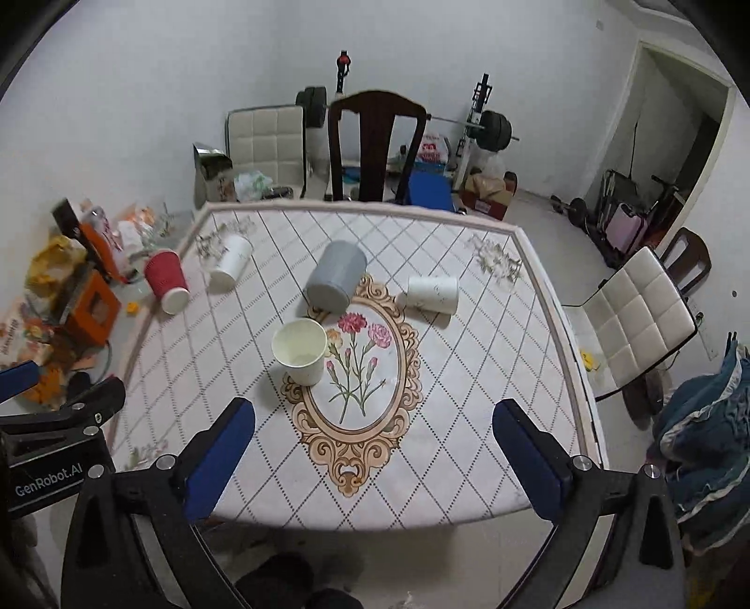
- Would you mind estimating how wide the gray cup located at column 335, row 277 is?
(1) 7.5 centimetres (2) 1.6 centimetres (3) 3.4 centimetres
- (1) 7.5 centimetres
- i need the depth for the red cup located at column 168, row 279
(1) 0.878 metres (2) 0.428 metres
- (2) 0.428 metres
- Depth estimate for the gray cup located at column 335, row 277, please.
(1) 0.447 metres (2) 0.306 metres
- (1) 0.447 metres
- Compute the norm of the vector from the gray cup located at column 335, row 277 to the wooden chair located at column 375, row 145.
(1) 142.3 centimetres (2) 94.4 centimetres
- (2) 94.4 centimetres
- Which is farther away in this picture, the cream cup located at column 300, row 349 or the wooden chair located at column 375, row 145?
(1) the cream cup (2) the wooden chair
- (2) the wooden chair
